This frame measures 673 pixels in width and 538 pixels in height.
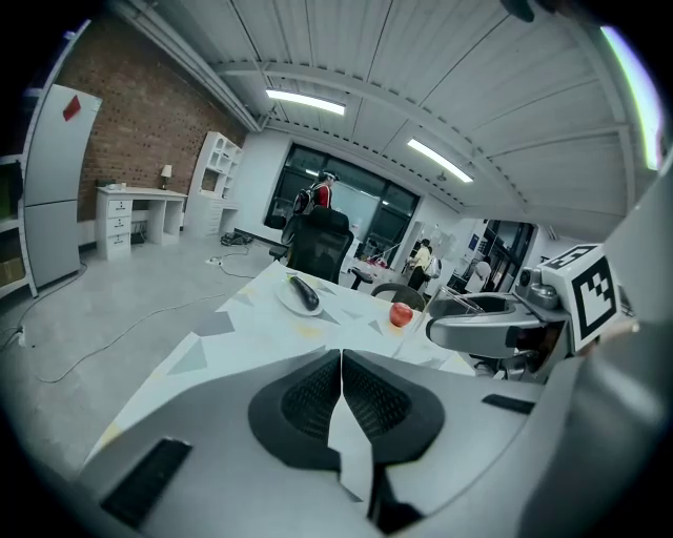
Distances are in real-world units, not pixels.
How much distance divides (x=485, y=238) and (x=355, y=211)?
157.64 inches

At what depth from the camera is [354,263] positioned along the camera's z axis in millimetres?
3673

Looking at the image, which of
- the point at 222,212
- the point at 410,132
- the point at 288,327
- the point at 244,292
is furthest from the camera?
the point at 222,212

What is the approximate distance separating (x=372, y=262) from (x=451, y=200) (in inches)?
104.53

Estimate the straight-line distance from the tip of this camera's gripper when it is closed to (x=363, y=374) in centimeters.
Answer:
3.0

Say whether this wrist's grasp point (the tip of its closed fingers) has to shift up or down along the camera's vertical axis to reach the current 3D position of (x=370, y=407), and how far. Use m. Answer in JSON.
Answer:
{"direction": "down", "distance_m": 0.020}

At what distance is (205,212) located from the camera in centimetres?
220.9

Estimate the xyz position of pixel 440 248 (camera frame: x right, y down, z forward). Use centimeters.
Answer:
(240.6, -55.6, 342.4)

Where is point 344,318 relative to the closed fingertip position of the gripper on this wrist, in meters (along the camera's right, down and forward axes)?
(0.006, 0.079, 0.324)

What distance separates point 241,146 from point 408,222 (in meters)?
4.565

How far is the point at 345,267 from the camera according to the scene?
11.726 ft

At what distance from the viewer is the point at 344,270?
141.32 inches

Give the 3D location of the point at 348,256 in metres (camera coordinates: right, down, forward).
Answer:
(0.205, -0.331, 3.542)

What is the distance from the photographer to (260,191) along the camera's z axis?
10.596ft

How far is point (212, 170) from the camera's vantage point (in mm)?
2316

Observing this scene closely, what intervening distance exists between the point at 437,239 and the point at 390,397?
4.098 meters

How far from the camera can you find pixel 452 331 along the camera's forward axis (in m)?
0.112

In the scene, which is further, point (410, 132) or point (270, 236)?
point (270, 236)

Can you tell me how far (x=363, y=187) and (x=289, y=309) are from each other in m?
3.981

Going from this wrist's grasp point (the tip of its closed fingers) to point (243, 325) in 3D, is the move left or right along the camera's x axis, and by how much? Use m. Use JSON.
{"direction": "left", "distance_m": 0.189}

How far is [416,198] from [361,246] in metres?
1.990

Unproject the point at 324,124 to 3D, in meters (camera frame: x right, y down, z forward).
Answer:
(-0.315, -3.086, 2.618)

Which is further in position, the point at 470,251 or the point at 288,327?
the point at 470,251

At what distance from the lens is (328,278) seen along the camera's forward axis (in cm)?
132.7

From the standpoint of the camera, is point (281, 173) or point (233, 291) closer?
point (233, 291)

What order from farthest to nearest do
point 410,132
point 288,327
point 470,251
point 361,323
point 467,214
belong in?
point 470,251 → point 467,214 → point 410,132 → point 361,323 → point 288,327

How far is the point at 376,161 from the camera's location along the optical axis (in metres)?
3.184
